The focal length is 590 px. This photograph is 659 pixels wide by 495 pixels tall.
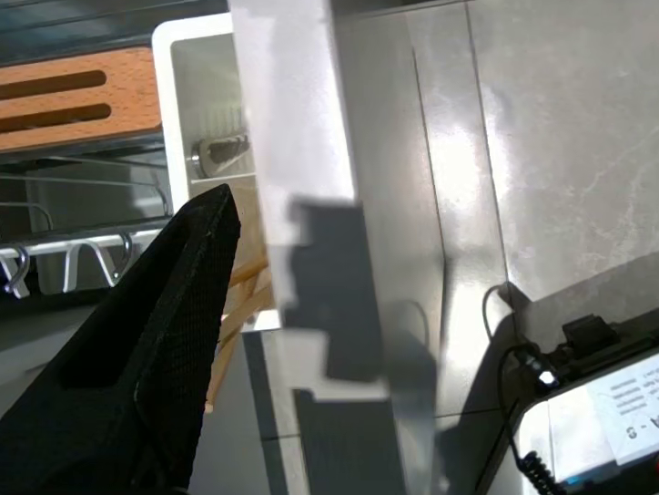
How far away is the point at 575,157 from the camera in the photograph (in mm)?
799

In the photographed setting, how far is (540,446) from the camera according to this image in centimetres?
61.4

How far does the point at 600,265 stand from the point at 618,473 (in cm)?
31.5

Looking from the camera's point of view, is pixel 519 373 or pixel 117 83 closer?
pixel 117 83

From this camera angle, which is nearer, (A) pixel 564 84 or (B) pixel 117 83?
(B) pixel 117 83

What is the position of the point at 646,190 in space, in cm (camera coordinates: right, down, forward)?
(45.3, -8.2, 78.7)

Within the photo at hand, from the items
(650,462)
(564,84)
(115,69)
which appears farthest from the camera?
(564,84)

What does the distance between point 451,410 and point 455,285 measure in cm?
19.2

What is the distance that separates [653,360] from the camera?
581mm

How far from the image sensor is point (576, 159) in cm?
80.0

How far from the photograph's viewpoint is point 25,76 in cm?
35.1

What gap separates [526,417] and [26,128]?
20.57 inches

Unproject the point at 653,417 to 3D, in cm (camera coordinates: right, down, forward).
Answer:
(34.2, 18.2, 58.6)

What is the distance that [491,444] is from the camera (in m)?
0.88

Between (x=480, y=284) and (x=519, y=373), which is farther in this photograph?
(x=480, y=284)

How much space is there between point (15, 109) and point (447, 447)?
2.443ft

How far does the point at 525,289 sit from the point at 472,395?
180mm

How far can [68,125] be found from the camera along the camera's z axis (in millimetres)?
348

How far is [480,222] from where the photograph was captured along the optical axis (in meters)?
0.84

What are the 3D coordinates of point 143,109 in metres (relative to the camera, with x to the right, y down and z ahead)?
(-0.100, -0.075, 0.338)

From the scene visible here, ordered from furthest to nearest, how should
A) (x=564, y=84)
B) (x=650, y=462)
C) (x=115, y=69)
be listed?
(x=564, y=84) → (x=650, y=462) → (x=115, y=69)

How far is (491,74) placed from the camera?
2.677 ft

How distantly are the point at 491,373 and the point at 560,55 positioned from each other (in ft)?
1.56
